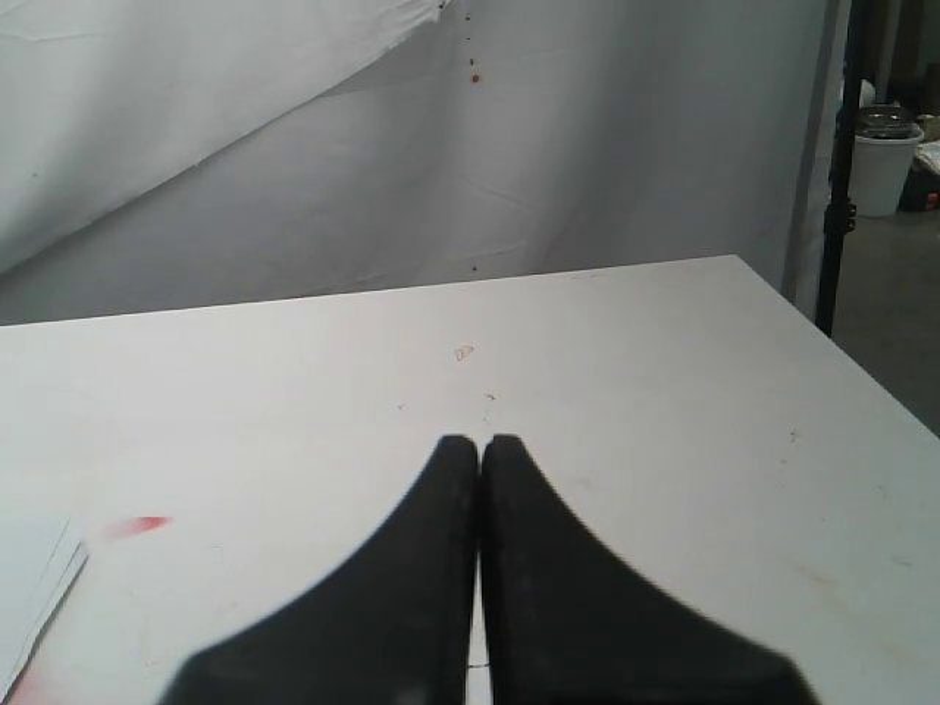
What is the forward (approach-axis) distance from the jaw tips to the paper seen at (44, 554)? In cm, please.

22.4

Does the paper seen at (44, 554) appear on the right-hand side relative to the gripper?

No

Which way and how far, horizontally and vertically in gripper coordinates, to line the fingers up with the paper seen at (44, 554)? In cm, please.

22.5 left and 17.8 down

